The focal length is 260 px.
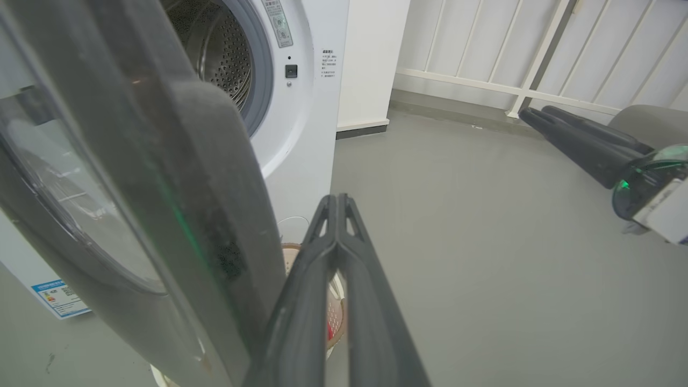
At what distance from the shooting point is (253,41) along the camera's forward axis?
0.415m

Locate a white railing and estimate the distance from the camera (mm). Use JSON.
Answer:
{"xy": [538, 59], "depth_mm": 1504}

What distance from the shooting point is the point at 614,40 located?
137.0 cm

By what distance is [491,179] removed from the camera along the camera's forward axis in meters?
1.167

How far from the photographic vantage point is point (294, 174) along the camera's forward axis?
1.919 ft

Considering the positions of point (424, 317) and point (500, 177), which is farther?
point (500, 177)

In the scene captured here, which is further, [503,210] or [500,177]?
[500,177]

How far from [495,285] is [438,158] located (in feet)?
2.267

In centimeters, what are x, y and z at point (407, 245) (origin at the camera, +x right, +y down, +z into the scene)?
(20.0, 18.1, 81.3)

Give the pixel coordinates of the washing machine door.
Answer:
(160,177)

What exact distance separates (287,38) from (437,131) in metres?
1.303

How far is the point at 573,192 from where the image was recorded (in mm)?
1142

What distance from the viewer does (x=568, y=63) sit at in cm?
150.5

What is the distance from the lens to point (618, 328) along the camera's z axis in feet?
2.116

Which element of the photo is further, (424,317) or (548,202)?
(548,202)

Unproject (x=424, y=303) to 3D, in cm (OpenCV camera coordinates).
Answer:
(21.0, 29.4, 66.4)

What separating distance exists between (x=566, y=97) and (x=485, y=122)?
498mm

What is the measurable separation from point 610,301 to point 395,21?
1244mm

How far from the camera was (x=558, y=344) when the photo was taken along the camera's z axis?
0.604m
